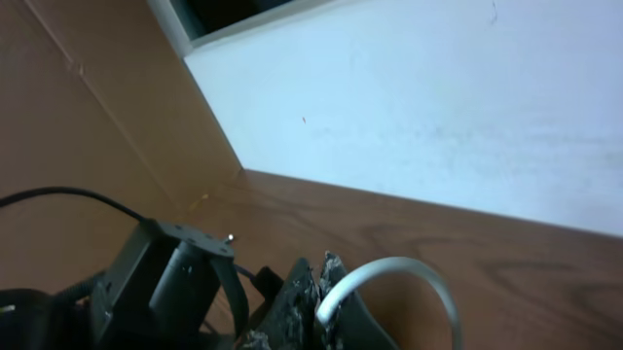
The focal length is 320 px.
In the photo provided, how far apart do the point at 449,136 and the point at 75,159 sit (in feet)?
2.405

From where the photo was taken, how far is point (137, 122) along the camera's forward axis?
0.740 m

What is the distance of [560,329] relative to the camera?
0.337 meters

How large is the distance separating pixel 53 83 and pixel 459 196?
0.797m

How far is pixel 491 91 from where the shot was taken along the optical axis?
0.389 metres

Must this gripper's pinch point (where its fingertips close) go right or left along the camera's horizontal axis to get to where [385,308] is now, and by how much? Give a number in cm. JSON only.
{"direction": "right", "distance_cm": 10.5}

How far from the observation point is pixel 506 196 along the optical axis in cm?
46.2

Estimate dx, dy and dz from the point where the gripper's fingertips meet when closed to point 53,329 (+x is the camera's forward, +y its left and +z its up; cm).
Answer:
(8.8, 14.9, -5.6)

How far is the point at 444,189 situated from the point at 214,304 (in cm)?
43.9

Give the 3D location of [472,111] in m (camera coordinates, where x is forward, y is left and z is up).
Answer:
(0.418, -0.218, 0.083)

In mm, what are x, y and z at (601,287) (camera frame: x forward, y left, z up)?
(357, -333, -130)

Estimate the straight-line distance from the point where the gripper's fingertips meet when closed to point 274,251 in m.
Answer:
0.529

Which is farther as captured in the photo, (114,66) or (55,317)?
(114,66)

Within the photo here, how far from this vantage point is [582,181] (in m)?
0.384

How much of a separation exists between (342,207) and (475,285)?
287 mm

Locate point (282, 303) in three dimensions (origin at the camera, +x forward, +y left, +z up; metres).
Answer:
(0.066, 0.005, -0.027)

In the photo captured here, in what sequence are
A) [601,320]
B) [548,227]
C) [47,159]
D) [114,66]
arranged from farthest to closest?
[114,66] > [47,159] > [548,227] > [601,320]

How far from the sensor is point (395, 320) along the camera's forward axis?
410 millimetres

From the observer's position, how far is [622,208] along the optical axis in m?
0.376

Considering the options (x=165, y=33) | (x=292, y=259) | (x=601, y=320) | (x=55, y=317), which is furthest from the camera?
(x=165, y=33)

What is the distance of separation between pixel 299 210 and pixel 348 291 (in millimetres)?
621

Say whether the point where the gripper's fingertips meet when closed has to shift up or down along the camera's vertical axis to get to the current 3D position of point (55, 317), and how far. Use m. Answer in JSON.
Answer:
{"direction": "down", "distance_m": 0.052}

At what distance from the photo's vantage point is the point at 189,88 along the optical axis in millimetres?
811

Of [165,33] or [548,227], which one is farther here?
[165,33]

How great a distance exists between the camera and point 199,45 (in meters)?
0.749

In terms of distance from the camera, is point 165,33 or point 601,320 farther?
point 165,33

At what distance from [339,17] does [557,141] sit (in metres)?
0.327
